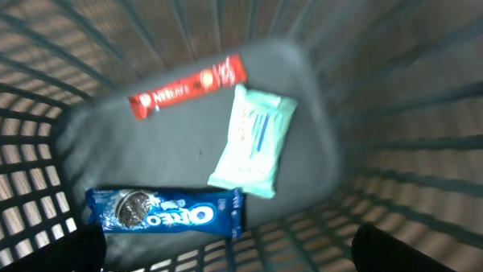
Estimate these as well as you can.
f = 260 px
> Could you tell me how far to the left or right the basket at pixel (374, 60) is from the fingers? [centimetres] Leave out the unit. Positive means right.
+13
> How far do the fingertips need to slide left or right to match up with the blue snack packet at pixel (130, 210)? [centimetres] Leave out the unit. Positive means right.
-12
> sideways offset the pale green soft plastic packet at pixel (263, 109) vs gripper
[centimetres] Leave out the unit. Use signs: + is right.
+5
> According to the camera on the gripper, do we move up or down to point at the basket?
up
